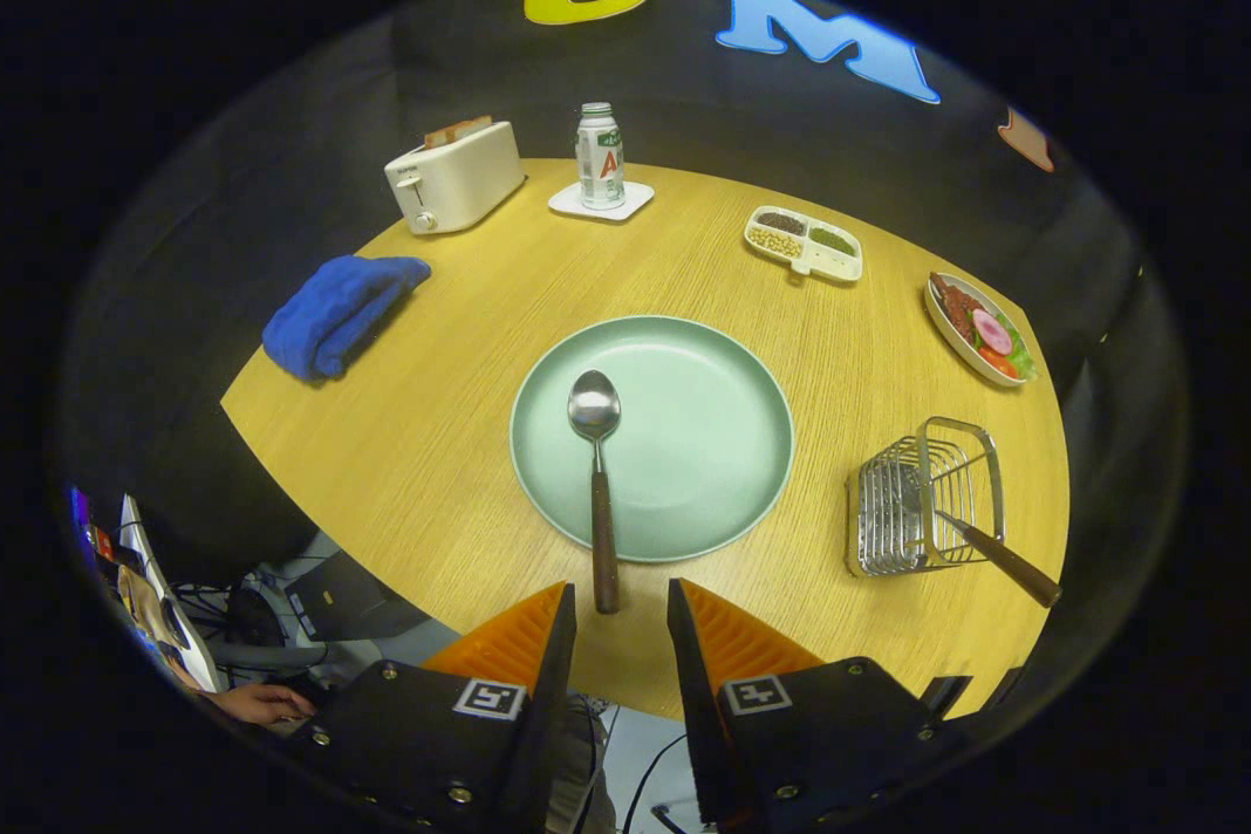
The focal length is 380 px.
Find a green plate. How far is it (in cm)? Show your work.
Pixel: (701, 441)
Endpoints: (510, 439), (793, 439)
Apparent size = 793 - 510 = 283 px
Physical size: about 20.6 cm
Distance from the camera = focal length * physical size / apparent size = 380 * 20.6 / 283 = 27.7 cm
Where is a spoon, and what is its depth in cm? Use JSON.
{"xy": [590, 400], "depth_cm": 29.1}
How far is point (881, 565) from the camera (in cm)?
19.3
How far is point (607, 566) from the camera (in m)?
0.202
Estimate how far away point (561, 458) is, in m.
0.279
